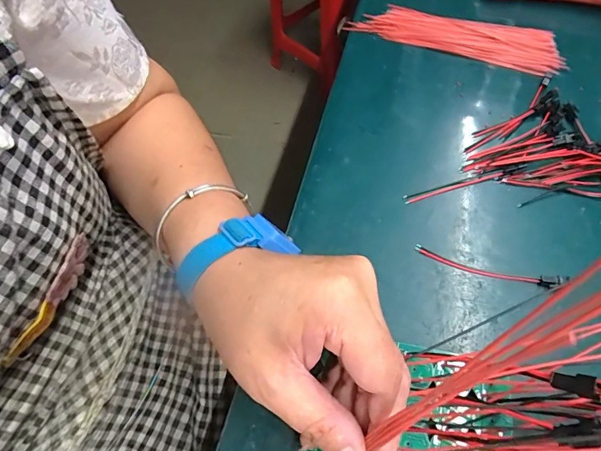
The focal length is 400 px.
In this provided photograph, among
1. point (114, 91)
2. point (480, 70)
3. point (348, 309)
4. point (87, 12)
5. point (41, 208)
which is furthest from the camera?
point (480, 70)

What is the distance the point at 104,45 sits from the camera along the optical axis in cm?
25.9

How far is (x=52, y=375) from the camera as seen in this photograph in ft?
0.911

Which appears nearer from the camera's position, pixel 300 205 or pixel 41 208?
pixel 41 208

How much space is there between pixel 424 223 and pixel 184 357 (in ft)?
0.693

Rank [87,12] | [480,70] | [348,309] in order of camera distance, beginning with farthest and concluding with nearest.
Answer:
[480,70] → [87,12] → [348,309]

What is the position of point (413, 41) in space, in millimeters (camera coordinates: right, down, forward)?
(119, -192, 387)

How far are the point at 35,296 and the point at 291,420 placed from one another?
0.147 m

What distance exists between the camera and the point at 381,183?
30.6cm

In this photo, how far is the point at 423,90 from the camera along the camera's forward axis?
1.143 feet

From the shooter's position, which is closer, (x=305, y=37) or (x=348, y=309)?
(x=348, y=309)

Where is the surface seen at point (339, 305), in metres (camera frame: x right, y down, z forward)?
(0.018, 0.033, 0.165)

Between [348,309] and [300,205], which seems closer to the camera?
[348,309]

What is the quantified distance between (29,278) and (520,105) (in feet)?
1.253

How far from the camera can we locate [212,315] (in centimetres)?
19.9

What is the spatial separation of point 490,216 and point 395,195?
74 mm

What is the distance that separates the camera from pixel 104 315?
0.301 metres

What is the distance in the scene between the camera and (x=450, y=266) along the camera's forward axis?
265mm

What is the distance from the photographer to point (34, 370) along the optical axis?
269 mm

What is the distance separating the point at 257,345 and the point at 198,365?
0.617 ft

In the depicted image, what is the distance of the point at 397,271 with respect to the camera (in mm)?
265

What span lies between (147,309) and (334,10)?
44.72 inches

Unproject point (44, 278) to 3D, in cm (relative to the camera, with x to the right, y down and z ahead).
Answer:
(-13.0, 2.6, 22.8)
